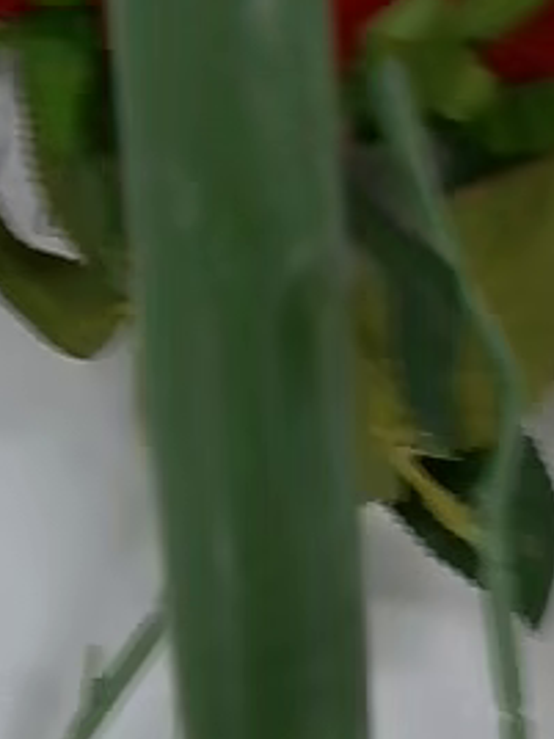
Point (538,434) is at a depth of 26 centimeters.
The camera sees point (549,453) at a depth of 26 centimeters.
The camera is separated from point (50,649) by 25 centimeters.
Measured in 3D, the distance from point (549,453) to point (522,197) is 9 centimeters.
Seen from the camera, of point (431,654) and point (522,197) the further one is point (431,654).
